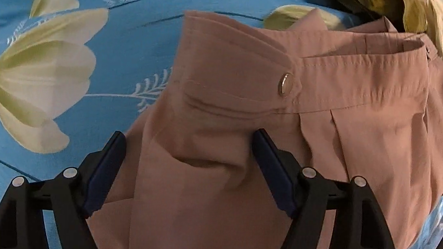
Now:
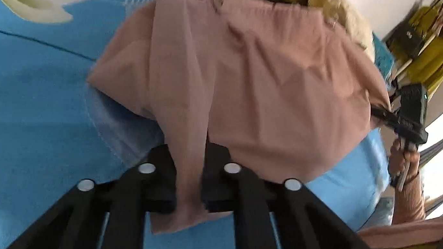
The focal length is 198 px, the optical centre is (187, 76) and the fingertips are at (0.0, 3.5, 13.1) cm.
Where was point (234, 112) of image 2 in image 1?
out of view
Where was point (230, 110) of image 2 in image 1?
out of view
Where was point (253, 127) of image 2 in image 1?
out of view
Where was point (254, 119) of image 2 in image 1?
out of view
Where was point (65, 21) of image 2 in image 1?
[61, 148]
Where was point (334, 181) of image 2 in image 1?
out of view
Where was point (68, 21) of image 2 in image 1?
[64, 146]
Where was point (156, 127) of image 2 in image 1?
out of view
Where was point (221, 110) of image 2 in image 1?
out of view
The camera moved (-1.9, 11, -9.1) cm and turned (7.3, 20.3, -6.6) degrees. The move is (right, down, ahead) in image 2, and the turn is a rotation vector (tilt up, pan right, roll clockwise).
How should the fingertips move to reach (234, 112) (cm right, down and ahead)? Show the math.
In image 1: out of view, so can't triangulate
Depth ≈ 13.9 cm
Right of the camera = (x − centre x) × depth ÷ focal length = (234 − 187) × 13.9 ÷ 198 = 3.3 cm
Down from the camera = (y − centre y) × depth ÷ focal length = (112 − 76) × 13.9 ÷ 198 = 2.5 cm
Offset = (right, down, depth) − fingertips = (3.3, 2.5, 13.9) − (0.0, 3.5, 13.1) = (3.3, -1.0, 0.8) cm
Between the fingers? maybe
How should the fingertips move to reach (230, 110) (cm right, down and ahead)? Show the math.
In image 1: out of view, so can't triangulate
Depth ≈ 13.9 cm
Right of the camera = (x − centre x) × depth ÷ focal length = (230 − 187) × 13.9 ÷ 198 = 3.0 cm
Down from the camera = (y − centre y) × depth ÷ focal length = (110 − 76) × 13.9 ÷ 198 = 2.4 cm
Offset = (right, down, depth) − fingertips = (3.0, 2.4, 13.9) − (0.0, 3.5, 13.1) = (3.0, -1.1, 0.8) cm
Between the fingers? maybe
